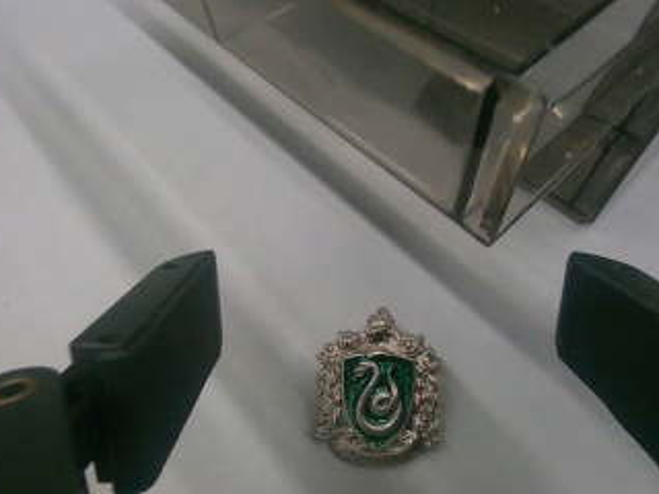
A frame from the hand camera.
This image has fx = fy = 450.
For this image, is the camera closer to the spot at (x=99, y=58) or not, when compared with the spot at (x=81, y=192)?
No

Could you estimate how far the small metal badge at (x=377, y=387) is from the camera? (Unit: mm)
116 mm

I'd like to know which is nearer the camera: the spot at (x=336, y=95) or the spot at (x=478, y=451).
The spot at (x=336, y=95)

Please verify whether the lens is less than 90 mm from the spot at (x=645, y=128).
No

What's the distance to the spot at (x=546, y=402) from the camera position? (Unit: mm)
123 mm

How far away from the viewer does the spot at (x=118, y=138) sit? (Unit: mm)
188 mm

